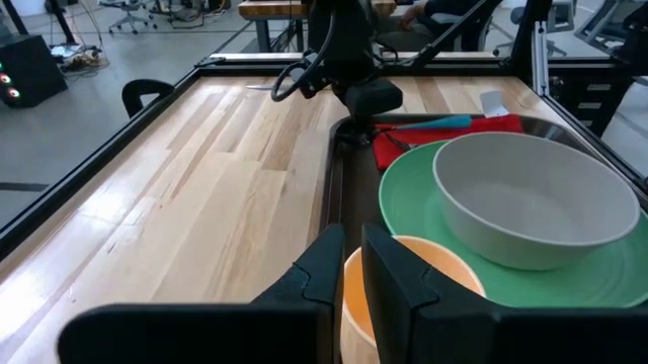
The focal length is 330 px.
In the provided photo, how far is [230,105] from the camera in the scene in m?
0.653

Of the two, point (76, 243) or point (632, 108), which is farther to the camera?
point (632, 108)

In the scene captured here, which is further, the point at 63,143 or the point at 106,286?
the point at 63,143

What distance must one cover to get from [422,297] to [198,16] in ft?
19.365

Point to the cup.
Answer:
(444, 268)

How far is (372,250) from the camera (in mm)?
93

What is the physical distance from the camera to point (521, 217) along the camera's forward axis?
14.19 inches

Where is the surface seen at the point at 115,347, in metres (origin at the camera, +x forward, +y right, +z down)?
(0.036, -0.023, 0.018)

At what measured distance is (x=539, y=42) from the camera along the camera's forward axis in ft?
2.141

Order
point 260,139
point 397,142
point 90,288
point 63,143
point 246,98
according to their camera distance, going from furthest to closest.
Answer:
point 63,143, point 246,98, point 260,139, point 397,142, point 90,288

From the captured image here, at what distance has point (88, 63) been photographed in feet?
11.434

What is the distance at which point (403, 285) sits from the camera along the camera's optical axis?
0.071m

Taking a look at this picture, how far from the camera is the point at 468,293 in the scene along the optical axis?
0.063m

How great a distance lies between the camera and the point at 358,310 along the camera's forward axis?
21.4 cm

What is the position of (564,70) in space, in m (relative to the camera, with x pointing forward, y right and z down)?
(0.682, 0.502, -0.242)

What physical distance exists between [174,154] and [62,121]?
2.802 meters

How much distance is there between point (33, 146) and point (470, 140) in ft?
9.603

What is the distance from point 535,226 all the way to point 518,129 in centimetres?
22.1
